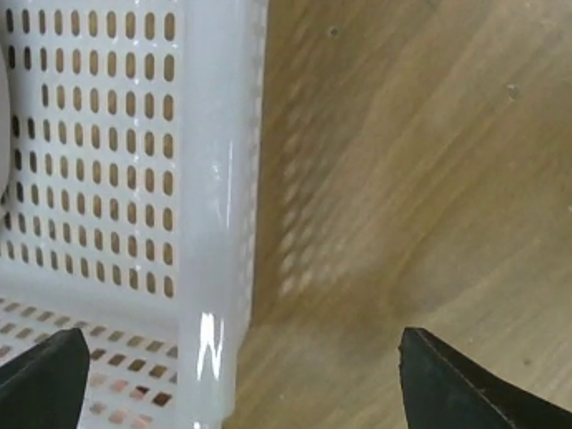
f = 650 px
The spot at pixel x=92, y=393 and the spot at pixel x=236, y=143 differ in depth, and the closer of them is the spot at pixel x=236, y=143.
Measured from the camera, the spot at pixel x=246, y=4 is 14.9 cm away.
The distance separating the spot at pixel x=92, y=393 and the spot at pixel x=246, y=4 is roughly 16.6 cm.
